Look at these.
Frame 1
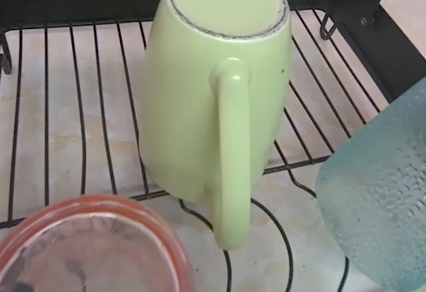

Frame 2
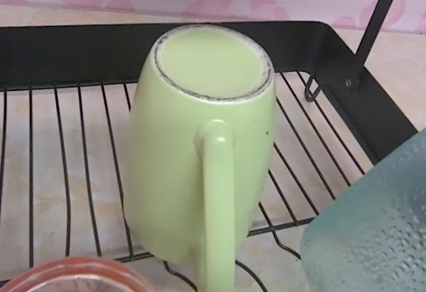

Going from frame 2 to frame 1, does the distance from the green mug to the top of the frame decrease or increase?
decrease
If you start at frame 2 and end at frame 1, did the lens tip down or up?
down
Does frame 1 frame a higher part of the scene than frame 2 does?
no
